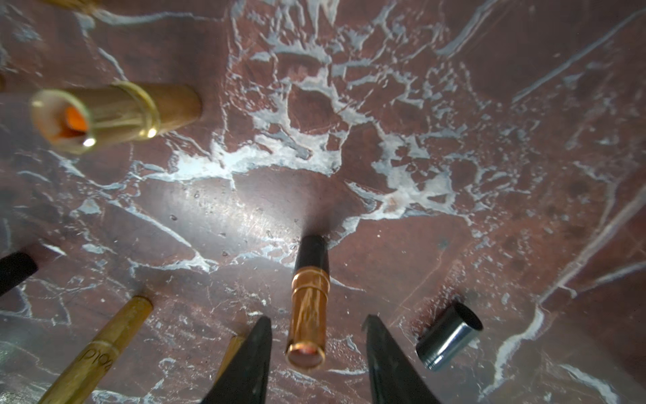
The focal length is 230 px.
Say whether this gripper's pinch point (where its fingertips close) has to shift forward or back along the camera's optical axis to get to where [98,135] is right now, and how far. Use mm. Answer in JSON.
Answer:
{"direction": "back", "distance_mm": 27}

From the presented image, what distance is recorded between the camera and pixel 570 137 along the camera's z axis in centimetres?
11.5

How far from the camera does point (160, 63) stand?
0.357 ft

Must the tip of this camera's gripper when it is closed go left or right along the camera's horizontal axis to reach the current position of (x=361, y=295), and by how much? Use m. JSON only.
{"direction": "right", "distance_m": 0.031}

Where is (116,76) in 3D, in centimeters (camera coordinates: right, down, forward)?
(-9.9, -5.7, 11.2)

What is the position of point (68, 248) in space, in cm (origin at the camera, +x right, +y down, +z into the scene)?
(-17.2, 3.2, 15.7)

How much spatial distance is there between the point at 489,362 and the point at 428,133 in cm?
19.4

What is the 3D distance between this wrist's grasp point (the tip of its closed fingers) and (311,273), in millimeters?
26

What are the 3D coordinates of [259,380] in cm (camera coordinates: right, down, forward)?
(-1.9, 5.7, 7.7)

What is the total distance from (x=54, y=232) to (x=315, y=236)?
6.91 inches

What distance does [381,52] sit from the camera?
0.340 feet

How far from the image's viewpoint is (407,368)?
67 millimetres

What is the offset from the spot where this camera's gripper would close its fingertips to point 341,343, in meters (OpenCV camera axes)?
(0.019, 0.059, 0.090)

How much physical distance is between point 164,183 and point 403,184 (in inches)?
5.49

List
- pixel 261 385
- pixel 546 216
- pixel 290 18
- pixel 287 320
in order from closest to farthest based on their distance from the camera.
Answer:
pixel 261 385 → pixel 290 18 → pixel 546 216 → pixel 287 320

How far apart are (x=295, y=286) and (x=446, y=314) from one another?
0.387 ft

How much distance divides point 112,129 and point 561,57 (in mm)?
182

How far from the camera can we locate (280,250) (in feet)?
0.493

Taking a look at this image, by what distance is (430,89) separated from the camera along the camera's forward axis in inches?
4.28

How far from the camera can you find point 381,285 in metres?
0.159

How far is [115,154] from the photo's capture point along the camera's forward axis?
0.128 meters

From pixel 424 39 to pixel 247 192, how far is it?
0.114 m

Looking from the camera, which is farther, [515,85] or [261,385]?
[515,85]

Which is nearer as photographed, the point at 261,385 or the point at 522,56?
the point at 261,385

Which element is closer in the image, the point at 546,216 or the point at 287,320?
the point at 546,216

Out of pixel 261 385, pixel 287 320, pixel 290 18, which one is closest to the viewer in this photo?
pixel 261 385

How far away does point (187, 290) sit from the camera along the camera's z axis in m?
0.168
